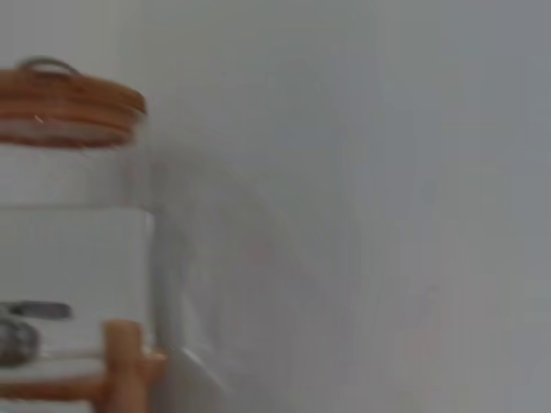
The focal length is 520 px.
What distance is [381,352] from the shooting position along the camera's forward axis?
432 millimetres

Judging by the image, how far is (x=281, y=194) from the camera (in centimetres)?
47.6

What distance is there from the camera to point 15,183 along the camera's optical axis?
391 mm

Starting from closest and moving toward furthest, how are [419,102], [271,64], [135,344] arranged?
[135,344], [419,102], [271,64]

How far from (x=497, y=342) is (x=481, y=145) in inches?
5.77

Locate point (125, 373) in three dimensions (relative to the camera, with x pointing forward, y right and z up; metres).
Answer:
(0.368, -0.109, -0.115)

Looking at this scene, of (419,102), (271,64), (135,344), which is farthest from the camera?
(271,64)

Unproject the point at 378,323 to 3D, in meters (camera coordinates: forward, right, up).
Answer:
(0.433, 0.080, -0.095)

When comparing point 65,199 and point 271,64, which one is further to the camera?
point 271,64

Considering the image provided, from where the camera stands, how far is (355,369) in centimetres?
44.3

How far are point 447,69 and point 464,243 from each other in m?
0.136

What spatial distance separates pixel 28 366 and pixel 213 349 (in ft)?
0.579

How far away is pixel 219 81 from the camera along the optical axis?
0.510 meters

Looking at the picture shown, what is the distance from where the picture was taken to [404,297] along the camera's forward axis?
42.2 cm

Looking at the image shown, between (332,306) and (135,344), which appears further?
(332,306)

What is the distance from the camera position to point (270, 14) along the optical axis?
0.488m

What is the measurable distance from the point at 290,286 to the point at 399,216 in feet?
0.387

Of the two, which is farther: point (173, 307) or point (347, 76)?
point (173, 307)

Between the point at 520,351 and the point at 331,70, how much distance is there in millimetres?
269

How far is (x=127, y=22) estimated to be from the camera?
0.566 m

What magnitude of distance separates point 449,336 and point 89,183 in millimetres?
305

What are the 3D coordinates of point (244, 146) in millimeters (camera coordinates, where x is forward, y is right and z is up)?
(495, -35, 59)

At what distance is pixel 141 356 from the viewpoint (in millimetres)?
372
